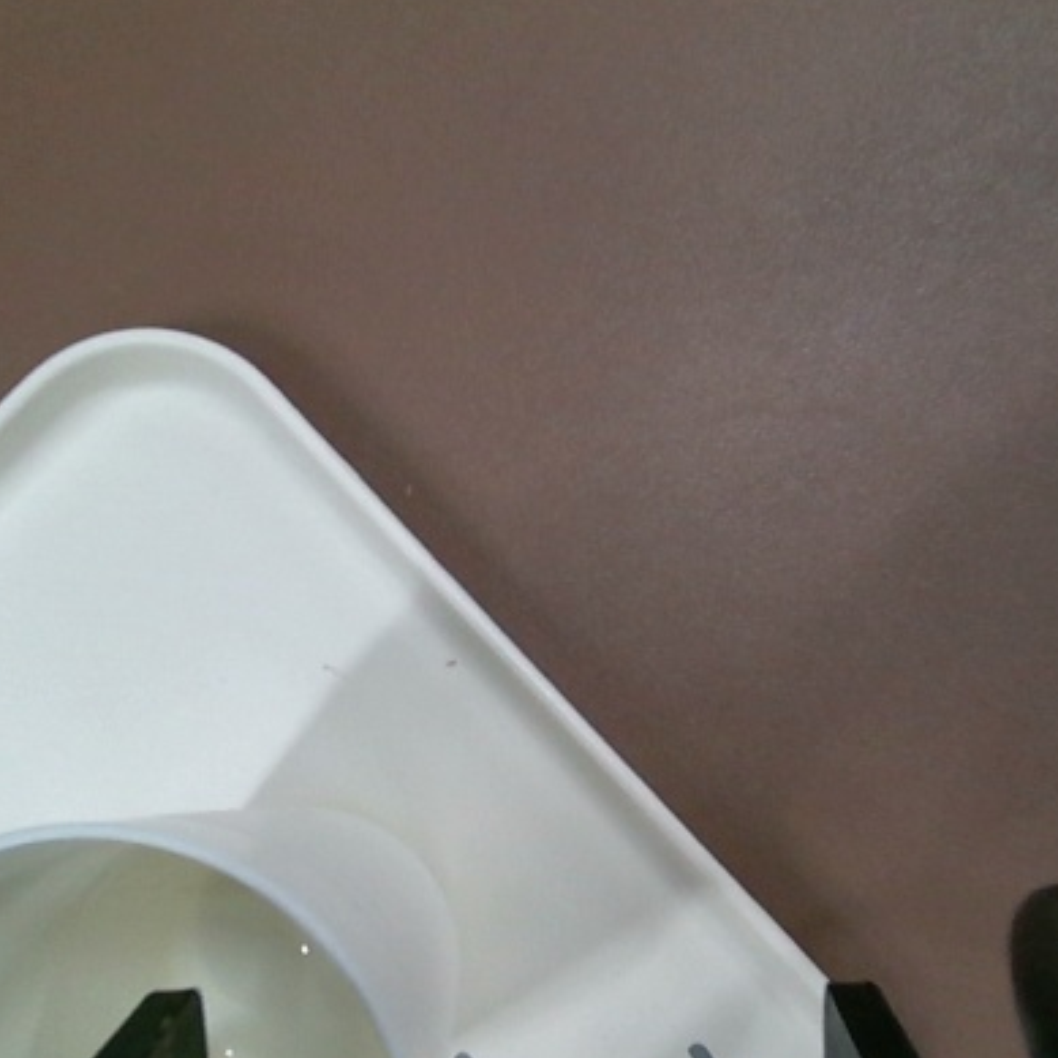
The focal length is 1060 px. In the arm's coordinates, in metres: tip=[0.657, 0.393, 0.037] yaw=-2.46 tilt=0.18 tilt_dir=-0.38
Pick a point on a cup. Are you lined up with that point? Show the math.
Cup: at (115, 972)
Spot straight below the gripper: (543, 936)
Gap right in the picture ≈ -0.074 m
Gap up in the picture ≈ -0.001 m
Picture right, in the arm's axes = (cos(yaw), sin(yaw)) = (cos(-2.46), sin(-2.46)) = (-0.777, -0.630)
Picture up, in the arm's axes = (-sin(yaw), cos(yaw)) = (0.630, -0.777)
Move = gap right * picture right + gap up * picture up = -0.074 * (-0.777, -0.630) + (-0.001) * (0.630, -0.777) = (0.057, 0.047) m
Goal = tip + move = (0.657, 0.393) + (0.057, 0.047) = (0.714, 0.440) m
Distance to move = sqrt(0.057^2 + 0.047^2) = 0.074 m
Lined up (within 0.02 m)? 0.074 >= 0.02, so no
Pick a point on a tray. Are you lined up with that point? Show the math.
Tray: at (61, 588)
Spot straight below the gripper: (543, 936)
Gap right in the picture ≈ -0.095 m
Gap up in the picture ≈ 0.070 m
Picture right, in the arm's axes = (cos(yaw), sin(yaw)) = (cos(-2.46), sin(-2.46)) = (-0.777, -0.630)
Picture up, in the arm's axes = (-sin(yaw), cos(yaw)) = (0.630, -0.777)
Move = gap right * picture right + gap up * picture up = -0.095 * (-0.777, -0.630) + 0.070 * (0.630, -0.777) = (0.118, 0.005) m
Goal = tip + move = (0.657, 0.393) + (0.118, 0.005) = (0.775, 0.398) m
Distance to move = sqrt(0.118^2 + 0.005^2) = 0.118 m
Lined up (within 0.02 m)? 0.118 >= 0.02, so no
